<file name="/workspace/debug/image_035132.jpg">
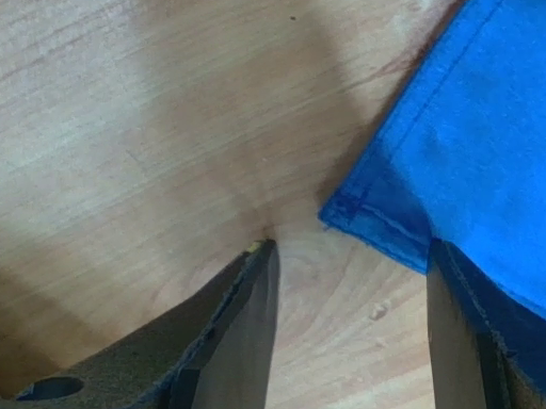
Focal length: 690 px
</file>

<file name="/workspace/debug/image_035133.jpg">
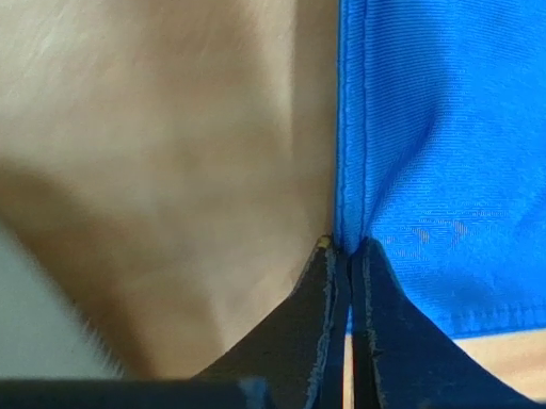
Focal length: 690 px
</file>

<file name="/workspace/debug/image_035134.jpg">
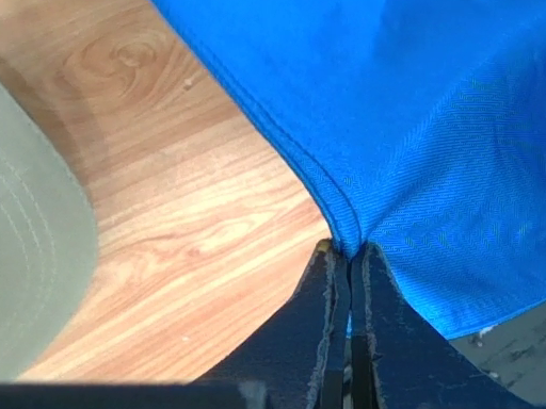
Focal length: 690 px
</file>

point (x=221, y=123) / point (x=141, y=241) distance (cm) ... 6.4
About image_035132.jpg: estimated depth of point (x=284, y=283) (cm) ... 15.9
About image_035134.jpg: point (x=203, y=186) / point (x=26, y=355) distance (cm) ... 10.1
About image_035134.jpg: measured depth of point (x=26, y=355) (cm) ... 29.8
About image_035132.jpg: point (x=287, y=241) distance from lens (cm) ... 15.4
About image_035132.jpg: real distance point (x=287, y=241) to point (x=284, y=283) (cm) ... 1.1
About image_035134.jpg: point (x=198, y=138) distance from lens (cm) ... 31.8
